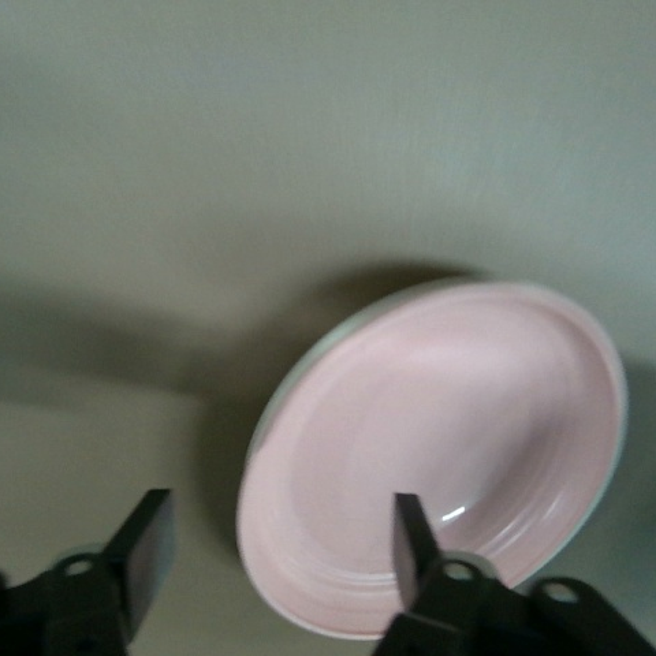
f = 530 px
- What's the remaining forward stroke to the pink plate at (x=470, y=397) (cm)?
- 9.8 cm
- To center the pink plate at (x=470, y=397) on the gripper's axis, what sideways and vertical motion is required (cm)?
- Right: 8.6 cm, up: 2.3 cm
